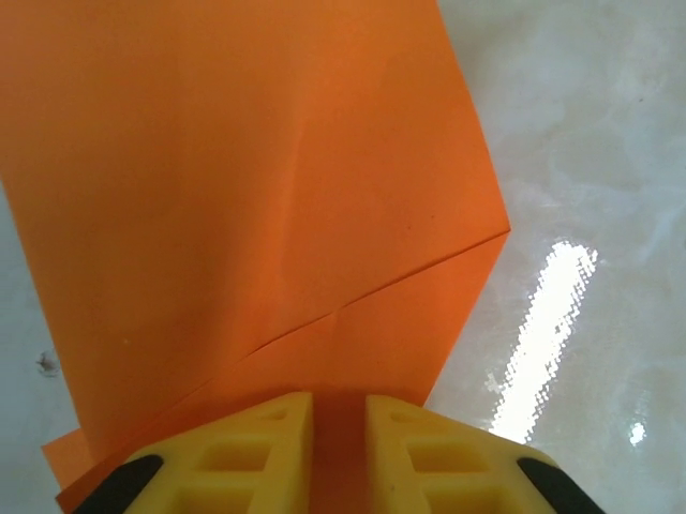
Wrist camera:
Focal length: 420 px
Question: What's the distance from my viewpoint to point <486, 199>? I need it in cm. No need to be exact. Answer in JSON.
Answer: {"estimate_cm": 10}

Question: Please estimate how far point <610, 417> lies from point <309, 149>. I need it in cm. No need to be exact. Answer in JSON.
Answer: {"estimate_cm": 9}

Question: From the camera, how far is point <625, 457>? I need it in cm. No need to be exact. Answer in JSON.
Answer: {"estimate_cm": 9}

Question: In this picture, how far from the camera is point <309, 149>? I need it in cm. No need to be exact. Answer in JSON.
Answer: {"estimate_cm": 10}

